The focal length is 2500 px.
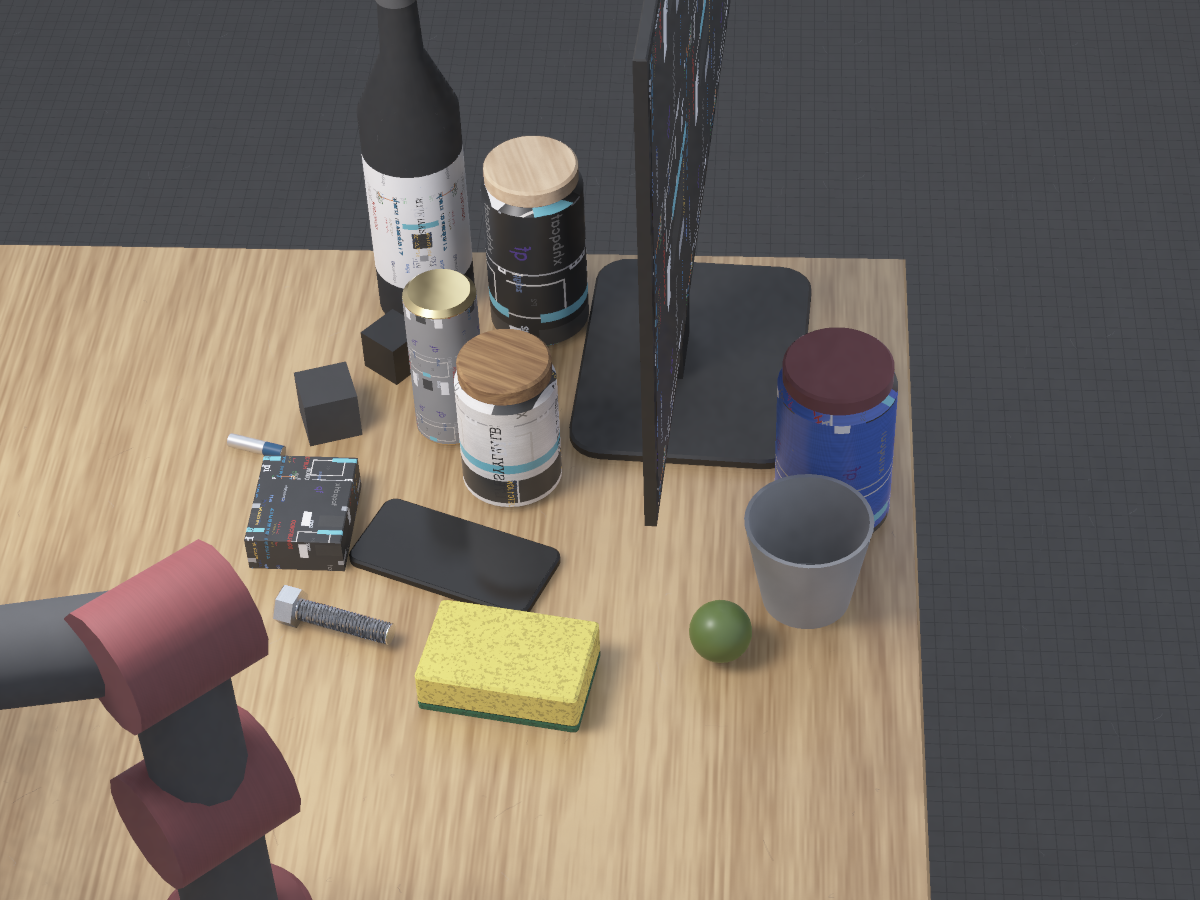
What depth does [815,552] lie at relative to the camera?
1.753 meters

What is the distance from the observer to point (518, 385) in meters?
1.731

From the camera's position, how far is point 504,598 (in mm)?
1738

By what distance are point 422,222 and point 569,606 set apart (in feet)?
1.083

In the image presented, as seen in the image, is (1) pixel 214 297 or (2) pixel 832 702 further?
(1) pixel 214 297

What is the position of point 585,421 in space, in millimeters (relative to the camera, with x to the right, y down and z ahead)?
(-11, -21, 1858)

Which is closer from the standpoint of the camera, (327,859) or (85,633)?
(85,633)

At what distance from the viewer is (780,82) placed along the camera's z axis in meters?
3.301

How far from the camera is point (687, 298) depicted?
5.733 feet

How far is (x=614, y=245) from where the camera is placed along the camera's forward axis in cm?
307.6

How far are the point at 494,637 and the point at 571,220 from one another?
1.141 feet

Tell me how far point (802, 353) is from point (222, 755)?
534 millimetres

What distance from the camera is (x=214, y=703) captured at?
1.350 meters

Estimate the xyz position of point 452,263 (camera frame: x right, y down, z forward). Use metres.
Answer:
(-0.113, -0.143, 1.917)

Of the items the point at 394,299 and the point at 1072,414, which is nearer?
the point at 394,299

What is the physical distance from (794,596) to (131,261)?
0.658 meters

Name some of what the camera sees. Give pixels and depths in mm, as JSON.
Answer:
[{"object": "jar", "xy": [508, 418], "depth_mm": 1741}, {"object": "box", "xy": [303, 513], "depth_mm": 1771}]

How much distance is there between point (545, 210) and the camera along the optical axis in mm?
1836
